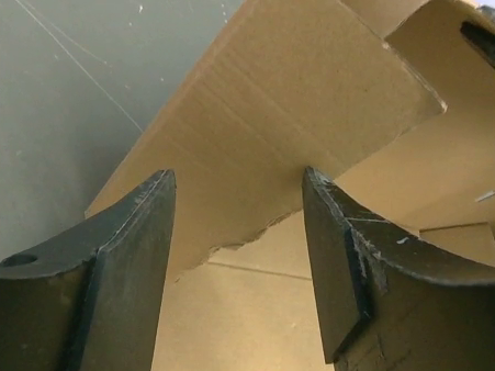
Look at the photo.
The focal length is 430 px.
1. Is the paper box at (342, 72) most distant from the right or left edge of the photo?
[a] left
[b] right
[a]
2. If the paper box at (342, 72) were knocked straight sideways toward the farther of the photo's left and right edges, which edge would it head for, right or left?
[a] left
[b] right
[a]
